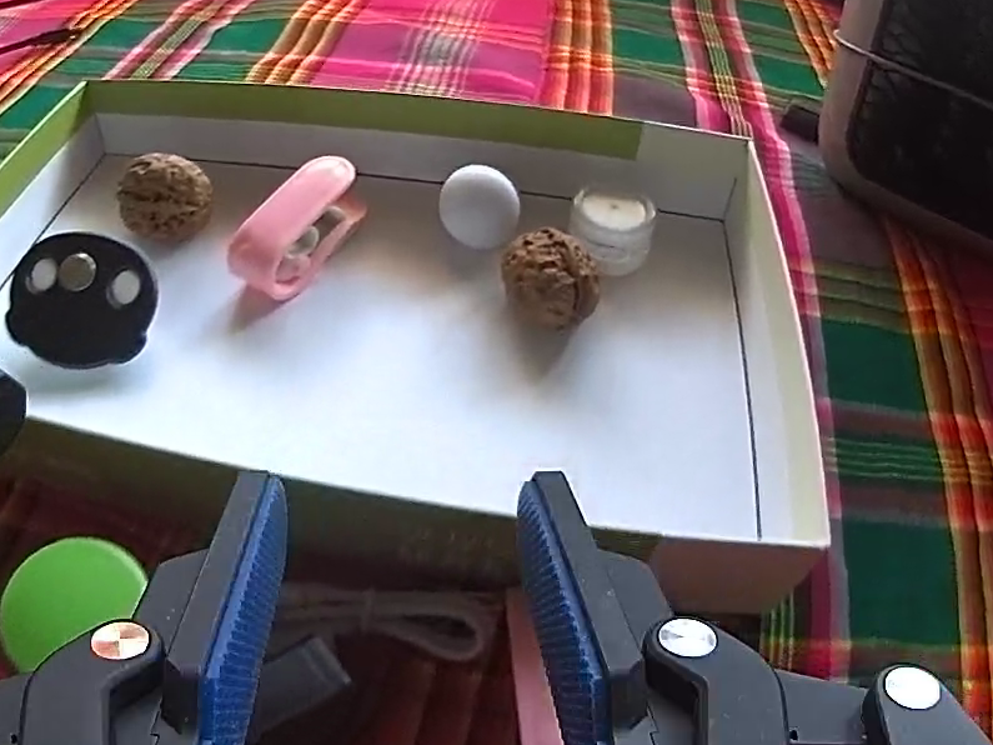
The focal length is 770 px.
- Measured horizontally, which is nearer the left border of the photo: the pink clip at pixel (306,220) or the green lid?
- The green lid.
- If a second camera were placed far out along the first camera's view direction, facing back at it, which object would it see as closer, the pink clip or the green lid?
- The pink clip.
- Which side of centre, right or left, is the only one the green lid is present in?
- Left.
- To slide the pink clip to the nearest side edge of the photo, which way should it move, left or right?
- Left.
